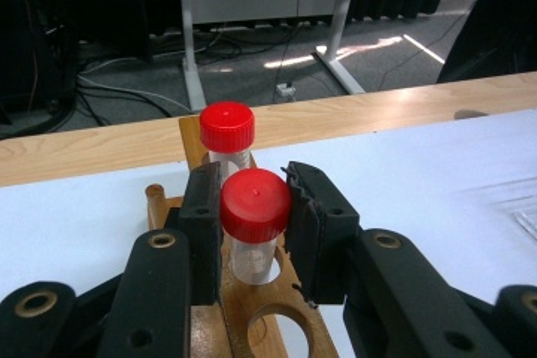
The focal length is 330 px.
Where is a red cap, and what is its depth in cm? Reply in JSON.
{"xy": [255, 191], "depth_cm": 8.7}
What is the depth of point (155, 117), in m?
1.403
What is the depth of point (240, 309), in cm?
11.4
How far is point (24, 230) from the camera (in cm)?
24.4
